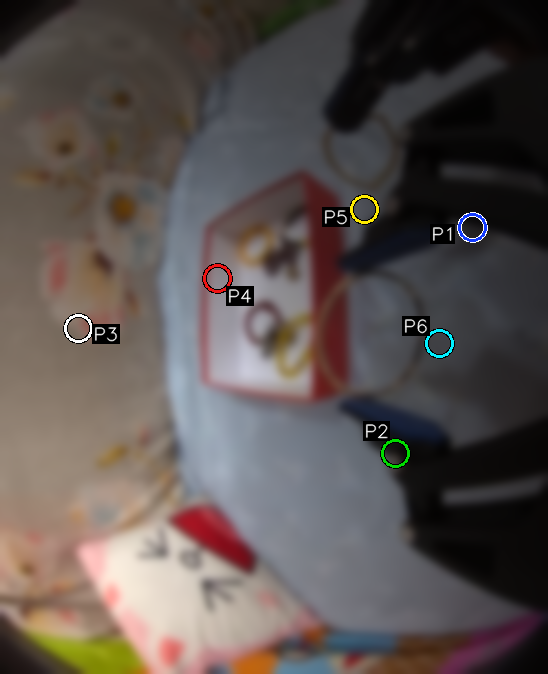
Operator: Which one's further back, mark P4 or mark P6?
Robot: Mark P4.
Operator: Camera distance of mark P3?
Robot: Around 35.0 centimetres.
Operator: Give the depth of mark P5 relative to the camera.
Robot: Around 24.6 centimetres.
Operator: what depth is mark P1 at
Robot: Around 16.6 centimetres.
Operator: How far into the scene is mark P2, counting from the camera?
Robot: Around 7.3 centimetres.
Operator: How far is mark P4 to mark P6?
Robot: Around 29.6 centimetres.
